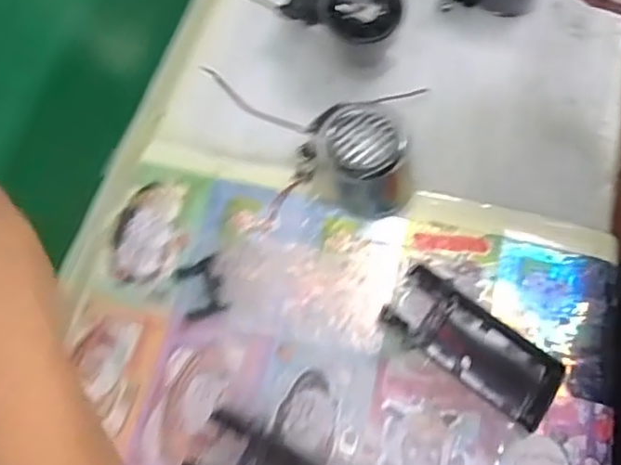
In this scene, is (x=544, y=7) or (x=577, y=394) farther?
(x=544, y=7)

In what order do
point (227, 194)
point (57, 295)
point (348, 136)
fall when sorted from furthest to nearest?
point (227, 194) → point (348, 136) → point (57, 295)

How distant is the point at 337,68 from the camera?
0.425 m

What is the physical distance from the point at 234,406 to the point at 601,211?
0.896 ft

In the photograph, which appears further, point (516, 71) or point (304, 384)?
point (516, 71)

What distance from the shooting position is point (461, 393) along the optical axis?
1.233 ft

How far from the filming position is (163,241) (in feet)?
1.346

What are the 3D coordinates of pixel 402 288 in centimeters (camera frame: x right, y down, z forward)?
(6.1, 3.5, 39.2)

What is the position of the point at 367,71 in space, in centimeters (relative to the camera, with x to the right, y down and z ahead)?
(4.2, -11.8, 42.0)

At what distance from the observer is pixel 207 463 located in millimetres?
376

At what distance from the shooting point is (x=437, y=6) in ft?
1.432

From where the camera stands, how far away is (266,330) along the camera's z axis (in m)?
0.392

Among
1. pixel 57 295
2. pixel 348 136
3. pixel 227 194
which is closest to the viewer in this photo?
pixel 57 295

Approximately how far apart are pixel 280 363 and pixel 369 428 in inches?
2.59

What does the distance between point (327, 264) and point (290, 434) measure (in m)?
0.101

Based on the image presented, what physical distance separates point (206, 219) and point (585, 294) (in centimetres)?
25.4

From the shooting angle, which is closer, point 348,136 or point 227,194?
point 348,136

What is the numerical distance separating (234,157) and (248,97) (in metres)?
0.051

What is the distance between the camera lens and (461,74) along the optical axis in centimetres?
42.0

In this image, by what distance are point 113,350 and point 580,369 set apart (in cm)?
28.8

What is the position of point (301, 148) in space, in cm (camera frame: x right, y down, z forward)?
(-0.5, -6.0, 41.3)

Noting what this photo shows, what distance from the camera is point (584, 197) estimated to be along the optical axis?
1.331ft

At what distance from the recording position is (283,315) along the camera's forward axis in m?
0.394
